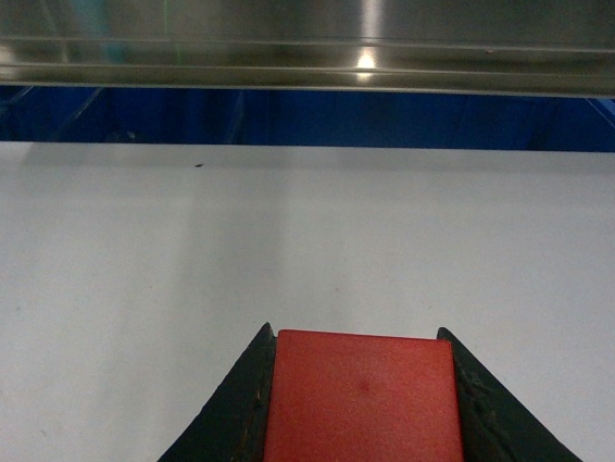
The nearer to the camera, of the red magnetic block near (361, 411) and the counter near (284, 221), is the red magnetic block.
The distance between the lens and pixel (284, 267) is 12 inches.
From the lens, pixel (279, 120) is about 27 inches away.
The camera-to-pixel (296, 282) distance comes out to 12 inches.
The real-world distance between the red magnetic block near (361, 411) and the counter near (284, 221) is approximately 11 inches.
